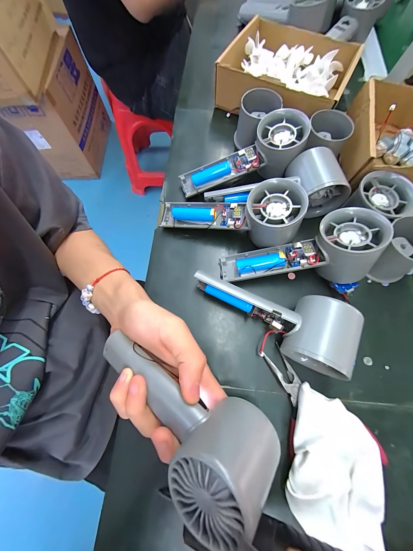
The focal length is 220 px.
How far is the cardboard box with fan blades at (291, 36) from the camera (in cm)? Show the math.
Edge pixels: (215, 62), (358, 62)
True size: about 20.6 cm
Size in the image = 358 - 215 = 143 px
Distance from the camera = focal length * true size / size in the image = 220 * 20.6 / 143 = 31.7 cm
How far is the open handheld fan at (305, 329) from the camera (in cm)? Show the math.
Edge pixels: (194, 277), (363, 324)
True size: about 16.6 cm
Size in the image = sqrt((363 - 194)^2 + (324 - 277)^2) = 175 px
Distance from the camera = focal length * true size / size in the image = 220 * 16.6 / 175 = 20.9 cm
